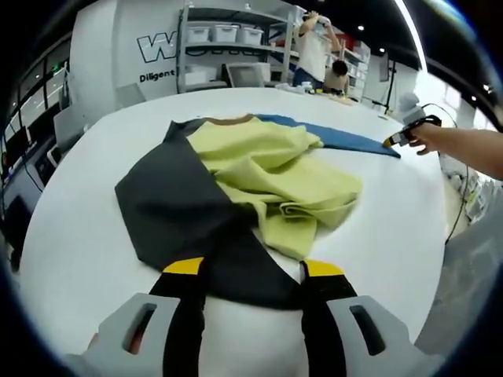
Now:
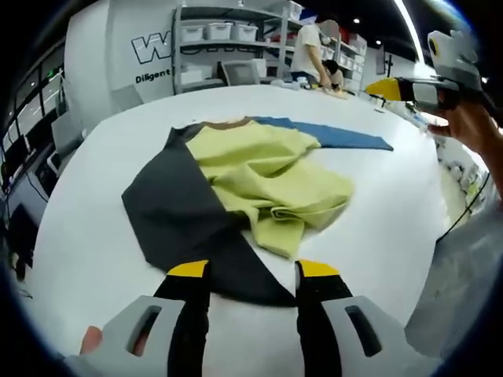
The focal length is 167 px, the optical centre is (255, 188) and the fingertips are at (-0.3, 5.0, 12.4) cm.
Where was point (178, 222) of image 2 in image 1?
[174, 217]
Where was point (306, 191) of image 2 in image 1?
[314, 187]
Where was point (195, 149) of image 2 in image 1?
[196, 143]
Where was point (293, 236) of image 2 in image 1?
[305, 235]
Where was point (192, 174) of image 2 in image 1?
[193, 167]
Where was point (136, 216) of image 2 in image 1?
[129, 209]
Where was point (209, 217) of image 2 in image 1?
[210, 212]
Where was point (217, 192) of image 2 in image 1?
[220, 186]
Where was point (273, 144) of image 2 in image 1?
[276, 138]
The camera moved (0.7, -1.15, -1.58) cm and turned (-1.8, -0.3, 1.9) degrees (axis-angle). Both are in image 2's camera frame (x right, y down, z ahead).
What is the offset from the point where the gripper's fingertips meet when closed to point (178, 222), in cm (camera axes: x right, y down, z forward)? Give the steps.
In image 1: (174, 217)
Lens distortion: small
With the camera's turn undone = (174, 217) rotated by (1.8, 0.3, -1.9) degrees = (176, 214)
Shift in y = 214 − 222 = -8 px, too small to triangulate
Depth ≈ 16.0 cm
Right of the camera ≈ -8.1 cm
Down from the camera ≈ 3.6 cm
Offset = (right, down, depth) − fingertips = (-8.1, 3.6, 16.0) − (-0.3, 5.0, 12.4) = (-7.8, -1.4, 3.6) cm
If I closed now, would that point be between the fingertips? no
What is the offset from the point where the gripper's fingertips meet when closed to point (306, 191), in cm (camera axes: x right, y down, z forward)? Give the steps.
In image 1: (314, 187)
Lens distortion: small
With the camera's turn undone = (314, 187) rotated by (1.8, 0.3, -1.9) degrees = (315, 180)
Shift in y = 180 − 191 = -11 px
Pixels from centre = 180 − 188 = -8 px
Depth = (focal length × move down − pixels from centre × move ahead) ÷ shift = (167 × (-1.15) − (-8) × (-1.58)) ÷ (-11) = (-192.05 − 12.64) ÷ (-11) = -204.69 ÷ (-11) = 18.6 cm
Right of the camera ≈ 5.9 cm
Down from the camera ≈ 0.3 cm
Offset = (right, down, depth) − fingertips = (5.9, 0.3, 18.6) − (-0.3, 5.0, 12.4) = (6.2, -4.7, 6.2) cm
If I closed now, would that point be between the fingertips? no
